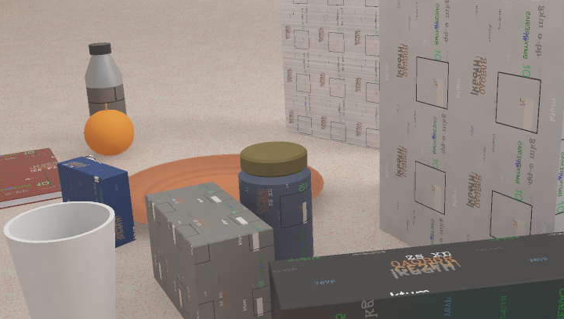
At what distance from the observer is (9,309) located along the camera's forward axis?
1.818 feet

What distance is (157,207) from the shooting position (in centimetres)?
54.3

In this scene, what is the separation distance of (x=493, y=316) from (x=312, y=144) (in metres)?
0.564

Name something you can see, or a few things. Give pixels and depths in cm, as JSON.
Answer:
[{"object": "cup", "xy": [67, 272], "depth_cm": 43.9}, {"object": "box", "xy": [99, 189], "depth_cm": 63.9}, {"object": "jar", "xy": [280, 194], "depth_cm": 56.3}]

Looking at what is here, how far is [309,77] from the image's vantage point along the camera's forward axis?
96.7 cm

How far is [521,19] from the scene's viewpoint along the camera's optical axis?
18.40 inches

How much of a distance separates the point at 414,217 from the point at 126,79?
100.3cm

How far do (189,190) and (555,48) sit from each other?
303mm

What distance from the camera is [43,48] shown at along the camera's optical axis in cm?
200.9

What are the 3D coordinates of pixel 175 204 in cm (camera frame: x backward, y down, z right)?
(-54.5, 3.6, -8.4)

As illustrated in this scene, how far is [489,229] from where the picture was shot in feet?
1.750

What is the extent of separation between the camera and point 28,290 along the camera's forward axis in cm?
44.9

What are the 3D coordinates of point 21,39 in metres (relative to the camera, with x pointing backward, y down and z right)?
(-2.225, -0.383, -0.833)

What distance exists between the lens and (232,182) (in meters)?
0.809

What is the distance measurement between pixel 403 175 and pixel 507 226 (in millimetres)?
124
